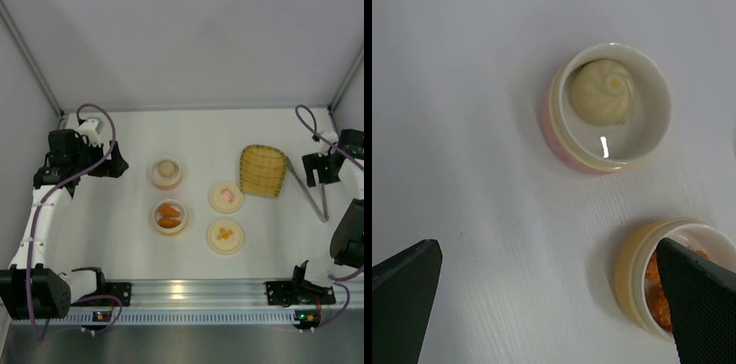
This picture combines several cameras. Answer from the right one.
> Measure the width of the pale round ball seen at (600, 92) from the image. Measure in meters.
Around 0.059 m across.
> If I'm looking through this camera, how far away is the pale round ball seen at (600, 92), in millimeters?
About 330 mm.
